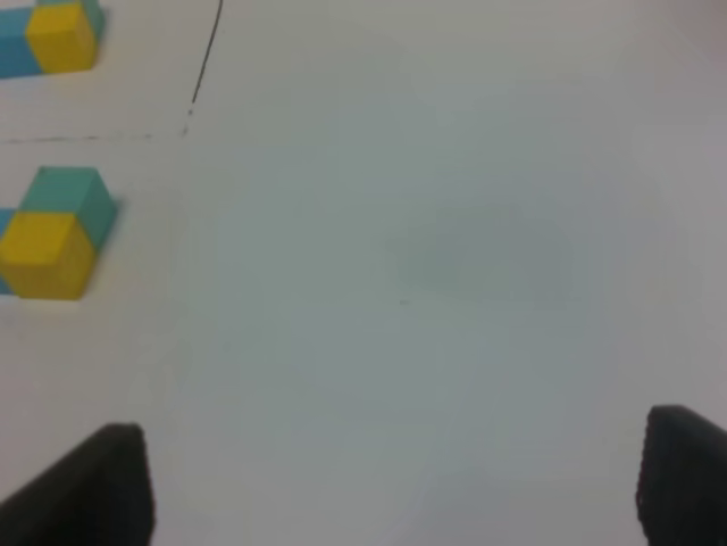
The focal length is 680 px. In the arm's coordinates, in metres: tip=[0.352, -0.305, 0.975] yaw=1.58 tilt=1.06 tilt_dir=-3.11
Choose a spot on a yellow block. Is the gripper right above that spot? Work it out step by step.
Yellow block: at (46, 256)
Spot straight below the gripper: below the image
Gap right in the image ≈ -0.171 m
Gap up in the image ≈ 0.179 m
Image right, in the arm's axes = (cos(yaw), sin(yaw)) = (cos(1.58), sin(1.58)) = (-0.009, 1.000)
Image up, in the arm's axes = (-sin(yaw), cos(yaw)) = (-1.000, -0.009)
Move = gap right * image right + gap up * image up = -0.171 * (-0.009, 1.000) + 0.179 * (-1.000, -0.009) = (-0.177, -0.173) m
Target = tip + move = (0.352, -0.305) + (-0.177, -0.173) = (0.175, -0.478) m
Distance to move = sqrt((-0.177)^2 + (-0.173)^2) = 0.248 m
Lined up (within 0.02 m)? 0.248 >= 0.02, so no
